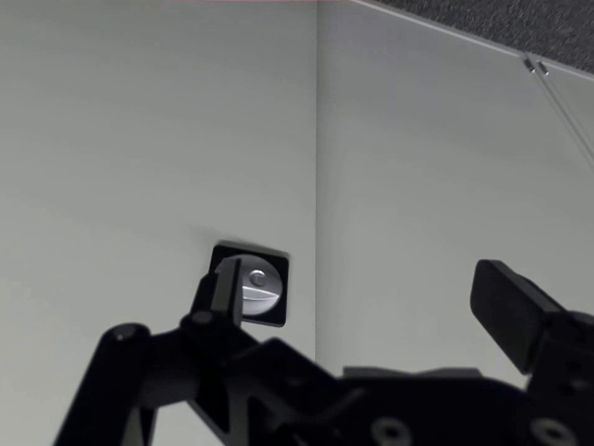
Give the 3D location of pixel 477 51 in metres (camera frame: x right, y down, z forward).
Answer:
(0.495, -0.474, 1.200)

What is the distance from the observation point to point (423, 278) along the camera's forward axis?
22.86 inches

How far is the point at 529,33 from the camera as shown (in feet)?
4.14

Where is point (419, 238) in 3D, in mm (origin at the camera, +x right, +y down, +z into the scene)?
(179, 22, 631)

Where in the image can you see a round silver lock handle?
(263, 278)

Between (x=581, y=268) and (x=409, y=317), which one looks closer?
(x=409, y=317)

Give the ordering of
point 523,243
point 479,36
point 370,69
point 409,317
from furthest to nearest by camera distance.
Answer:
point 479,36 > point 370,69 > point 523,243 > point 409,317

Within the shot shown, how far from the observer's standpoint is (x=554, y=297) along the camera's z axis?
2.098 feet

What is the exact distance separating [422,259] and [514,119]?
1.852 feet

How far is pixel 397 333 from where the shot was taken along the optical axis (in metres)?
0.51

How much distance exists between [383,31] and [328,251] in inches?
30.13

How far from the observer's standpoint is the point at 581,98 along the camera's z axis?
1198 mm

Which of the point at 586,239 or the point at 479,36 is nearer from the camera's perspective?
the point at 586,239

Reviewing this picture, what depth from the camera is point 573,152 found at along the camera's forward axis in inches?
37.87

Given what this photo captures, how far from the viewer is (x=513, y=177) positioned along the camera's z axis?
2.682 ft

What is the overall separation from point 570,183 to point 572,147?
159 millimetres

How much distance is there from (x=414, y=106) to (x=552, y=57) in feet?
2.36

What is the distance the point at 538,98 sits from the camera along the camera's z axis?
110.6cm
